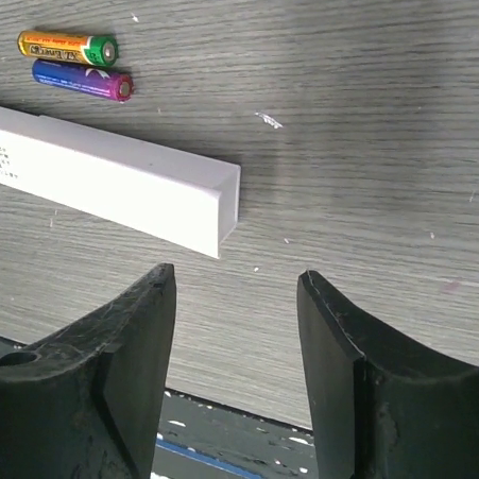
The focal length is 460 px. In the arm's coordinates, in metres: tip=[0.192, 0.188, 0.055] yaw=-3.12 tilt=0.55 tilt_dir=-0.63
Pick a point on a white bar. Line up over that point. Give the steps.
White bar: pixel (153, 187)
Where the gripper would land: (285, 216)
Gap right in the picture ≈ -0.044 m
Gap up in the picture ≈ 0.014 m
Picture right, in the arm's axes = (cos(yaw), sin(yaw)) = (cos(-3.12), sin(-3.12)) = (-1.000, -0.022)
Picture up, in the arm's axes = (-sin(yaw), cos(yaw)) = (0.022, -1.000)
Move = gap right × picture right + gap up × picture up = -0.044 × (-1.000, -0.022) + 0.014 × (0.022, -1.000) = (0.044, -0.013) m
New position = tip + move = (0.192, 0.188) + (0.044, -0.013) = (0.236, 0.175) m
Length of the move = √(0.044² + (-0.013)²) = 0.046 m
Lined up to begin with (within 0.02 m)? 0.046 ≥ 0.02, so no
